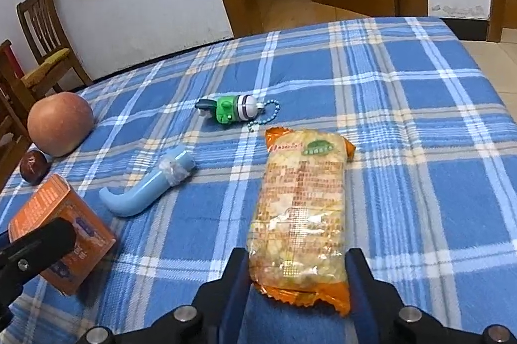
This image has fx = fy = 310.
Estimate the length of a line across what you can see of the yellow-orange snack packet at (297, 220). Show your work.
Actual span ≈ 4.0 cm
Opposite edges: (252, 219), (344, 222)
Span in pixels = √((344 - 252)² + (222 - 219)²) = 92 px
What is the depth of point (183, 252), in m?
0.16
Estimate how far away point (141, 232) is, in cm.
17.4
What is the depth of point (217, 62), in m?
0.30
